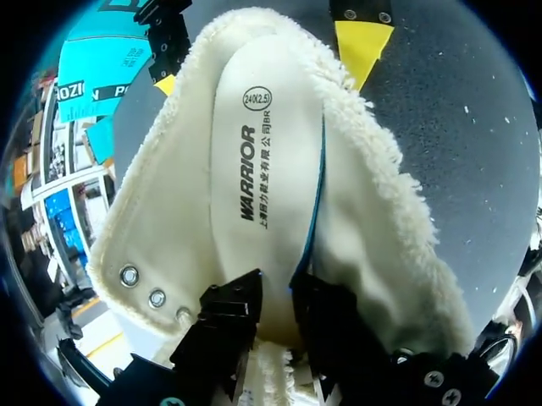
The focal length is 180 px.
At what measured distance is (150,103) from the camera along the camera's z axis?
15.2 centimetres

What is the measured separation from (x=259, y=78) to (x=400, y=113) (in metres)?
0.069

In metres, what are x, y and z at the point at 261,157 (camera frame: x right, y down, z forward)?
(-0.007, -0.022, 0.076)

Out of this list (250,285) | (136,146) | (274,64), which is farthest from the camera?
(136,146)

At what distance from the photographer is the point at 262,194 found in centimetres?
8.2

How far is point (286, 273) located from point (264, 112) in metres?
0.081

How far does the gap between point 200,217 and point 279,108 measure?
6.9cm

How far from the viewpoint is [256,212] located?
0.286 feet

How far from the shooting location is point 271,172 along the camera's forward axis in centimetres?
7.7

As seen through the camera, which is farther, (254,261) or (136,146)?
(136,146)

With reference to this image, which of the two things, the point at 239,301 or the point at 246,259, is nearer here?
the point at 239,301

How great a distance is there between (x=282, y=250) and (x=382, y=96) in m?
0.095

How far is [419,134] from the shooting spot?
2.42 inches

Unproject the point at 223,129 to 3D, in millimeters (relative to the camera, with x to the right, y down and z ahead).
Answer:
(-26, -38, 79)

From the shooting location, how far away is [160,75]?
62 millimetres

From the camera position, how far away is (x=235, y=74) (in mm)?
67

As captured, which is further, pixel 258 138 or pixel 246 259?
pixel 246 259

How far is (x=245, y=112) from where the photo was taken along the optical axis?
72mm

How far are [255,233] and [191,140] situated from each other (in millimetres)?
57

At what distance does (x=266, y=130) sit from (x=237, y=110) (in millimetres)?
18

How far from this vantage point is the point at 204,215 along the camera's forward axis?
94 millimetres

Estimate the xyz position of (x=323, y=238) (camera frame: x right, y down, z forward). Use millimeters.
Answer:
(21, 13, 79)

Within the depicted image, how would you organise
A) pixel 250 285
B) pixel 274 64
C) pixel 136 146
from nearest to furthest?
pixel 274 64, pixel 250 285, pixel 136 146
